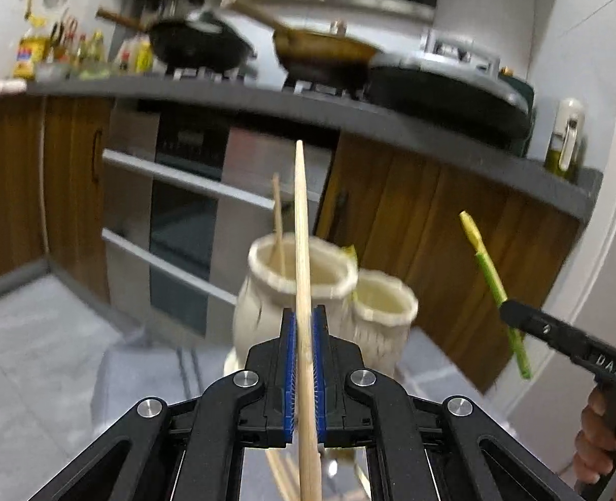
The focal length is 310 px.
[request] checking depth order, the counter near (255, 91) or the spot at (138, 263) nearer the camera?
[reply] Should be the counter near (255, 91).
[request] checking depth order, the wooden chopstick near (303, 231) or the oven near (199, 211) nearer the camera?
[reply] Should be the wooden chopstick.
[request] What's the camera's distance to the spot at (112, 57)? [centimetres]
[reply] Approximately 109.6 cm.
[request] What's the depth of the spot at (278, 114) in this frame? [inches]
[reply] The spot at (278, 114) sits about 18.3 in away.
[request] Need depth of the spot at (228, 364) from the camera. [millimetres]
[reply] Estimated at 282 mm.
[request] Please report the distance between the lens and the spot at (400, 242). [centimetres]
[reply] It's about 49.2 cm away.
